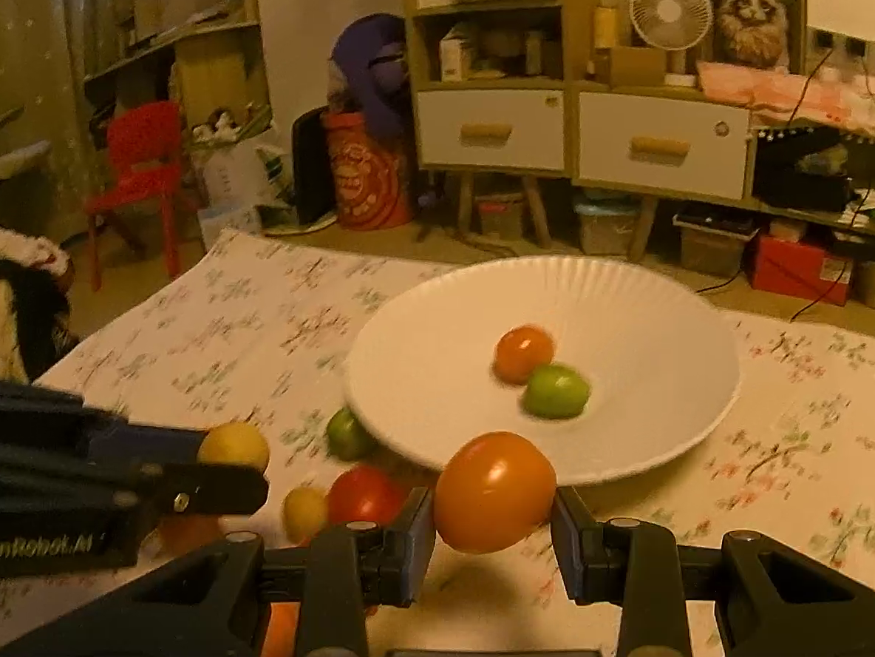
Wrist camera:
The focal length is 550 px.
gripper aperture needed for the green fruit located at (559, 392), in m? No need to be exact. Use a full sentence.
The estimated width of the green fruit located at (559, 392) is 0.03 m.

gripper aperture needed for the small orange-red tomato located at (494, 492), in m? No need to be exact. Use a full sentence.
The estimated width of the small orange-red tomato located at (494, 492) is 0.03 m.

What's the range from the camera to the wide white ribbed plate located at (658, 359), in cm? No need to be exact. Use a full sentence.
Seen from the camera, the wide white ribbed plate located at (658, 359) lies at a depth of 30 cm.

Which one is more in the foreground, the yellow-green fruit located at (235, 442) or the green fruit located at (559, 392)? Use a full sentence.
In this photo, of the yellow-green fruit located at (235, 442) and the green fruit located at (559, 392), the one closer to the camera is the yellow-green fruit.

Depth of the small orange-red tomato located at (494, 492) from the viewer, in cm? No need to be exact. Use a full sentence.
The small orange-red tomato located at (494, 492) lies at roughly 14 cm from the camera.

